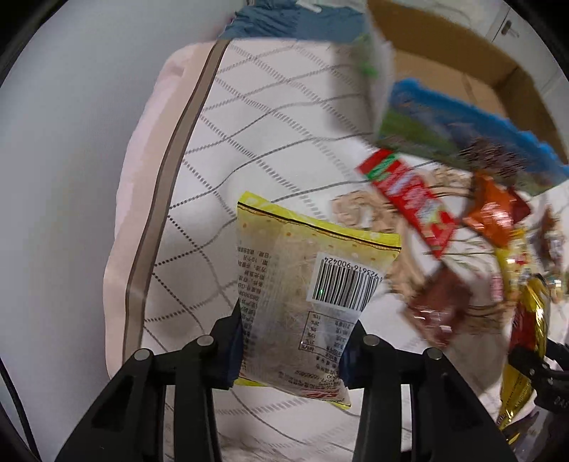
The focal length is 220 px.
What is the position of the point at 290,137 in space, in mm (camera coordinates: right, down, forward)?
(4, -91, 180)

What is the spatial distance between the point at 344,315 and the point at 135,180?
0.733ft

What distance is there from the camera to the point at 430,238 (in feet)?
0.543

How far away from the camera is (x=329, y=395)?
87mm

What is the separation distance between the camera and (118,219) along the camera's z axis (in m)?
0.177

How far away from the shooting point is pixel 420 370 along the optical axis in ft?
0.197

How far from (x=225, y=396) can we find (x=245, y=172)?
0.200m

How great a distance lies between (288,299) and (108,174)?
0.248 m

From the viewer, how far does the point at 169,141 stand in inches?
7.55

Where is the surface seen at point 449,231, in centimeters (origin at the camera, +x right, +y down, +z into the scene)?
(15.8, -0.7, 16.8)

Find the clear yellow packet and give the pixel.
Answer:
(306, 284)

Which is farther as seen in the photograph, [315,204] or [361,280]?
[315,204]

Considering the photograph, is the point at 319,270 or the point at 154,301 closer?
the point at 319,270

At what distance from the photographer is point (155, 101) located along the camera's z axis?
0.193 meters

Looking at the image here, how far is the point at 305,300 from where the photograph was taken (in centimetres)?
8.2

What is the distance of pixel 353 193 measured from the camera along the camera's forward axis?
17.4 centimetres

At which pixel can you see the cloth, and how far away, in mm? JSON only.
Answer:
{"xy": [270, 117], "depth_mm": 186}

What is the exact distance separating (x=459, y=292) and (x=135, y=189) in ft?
1.073

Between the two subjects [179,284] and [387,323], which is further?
[179,284]
